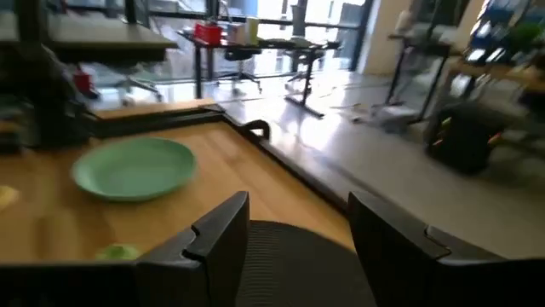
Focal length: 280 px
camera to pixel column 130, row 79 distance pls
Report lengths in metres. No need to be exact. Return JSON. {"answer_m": 3.1}
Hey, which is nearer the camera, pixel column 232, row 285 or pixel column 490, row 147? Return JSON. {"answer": "pixel column 232, row 285"}
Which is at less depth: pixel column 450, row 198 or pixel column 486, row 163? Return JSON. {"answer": "pixel column 450, row 198"}
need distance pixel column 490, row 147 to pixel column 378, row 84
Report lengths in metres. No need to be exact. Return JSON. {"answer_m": 2.7}
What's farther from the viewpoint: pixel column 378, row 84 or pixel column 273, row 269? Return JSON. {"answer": "pixel column 378, row 84"}
